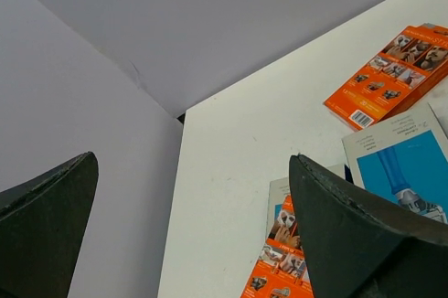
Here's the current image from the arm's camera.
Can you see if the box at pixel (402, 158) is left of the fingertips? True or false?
false
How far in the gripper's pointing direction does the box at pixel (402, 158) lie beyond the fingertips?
about 15 cm
